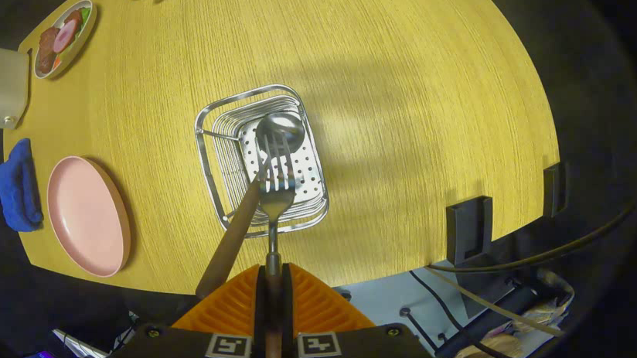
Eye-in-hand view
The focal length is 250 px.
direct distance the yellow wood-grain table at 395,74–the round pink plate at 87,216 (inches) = 18.3
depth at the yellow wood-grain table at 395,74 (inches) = 9.4
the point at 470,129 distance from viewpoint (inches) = 9.4
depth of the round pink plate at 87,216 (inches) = 10.1
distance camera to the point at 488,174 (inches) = 9.5
